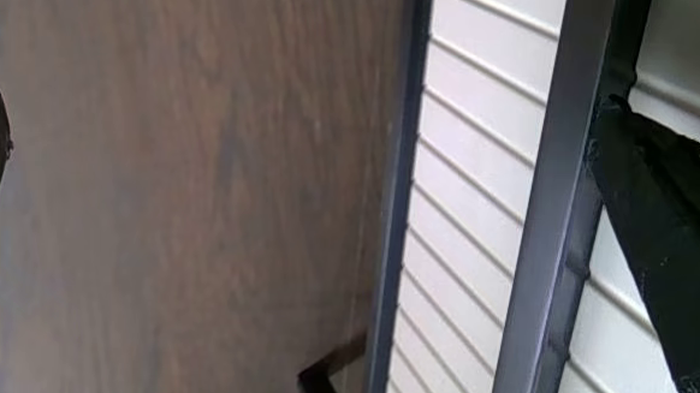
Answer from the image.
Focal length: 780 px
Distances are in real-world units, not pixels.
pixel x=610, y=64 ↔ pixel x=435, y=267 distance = 13.9 cm
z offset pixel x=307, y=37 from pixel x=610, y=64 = 21.2 cm
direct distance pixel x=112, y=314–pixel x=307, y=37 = 19.2 cm
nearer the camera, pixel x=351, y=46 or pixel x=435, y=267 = Pixel x=435, y=267
